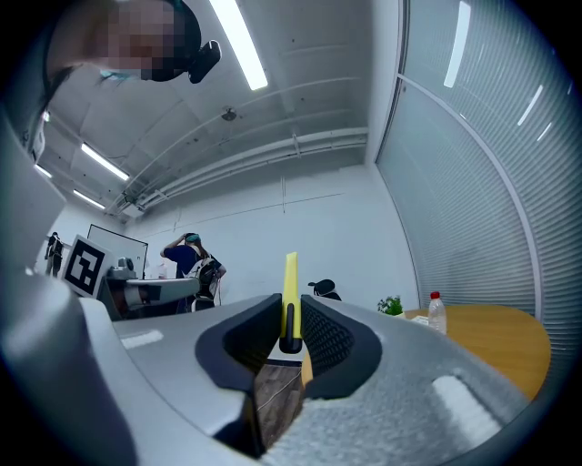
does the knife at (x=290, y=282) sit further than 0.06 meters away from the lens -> yes
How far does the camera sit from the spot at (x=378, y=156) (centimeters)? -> 136.5
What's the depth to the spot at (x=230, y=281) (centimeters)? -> 169.9
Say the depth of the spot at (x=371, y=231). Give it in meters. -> 1.496
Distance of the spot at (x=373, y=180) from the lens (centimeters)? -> 162.3
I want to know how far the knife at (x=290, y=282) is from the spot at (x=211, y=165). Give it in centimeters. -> 220.0
